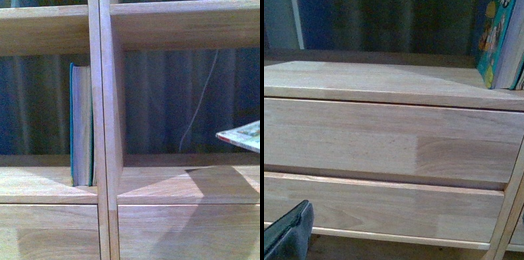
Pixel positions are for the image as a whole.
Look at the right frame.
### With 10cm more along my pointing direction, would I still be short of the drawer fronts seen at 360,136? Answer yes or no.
Yes

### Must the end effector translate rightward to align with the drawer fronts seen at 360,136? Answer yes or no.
No

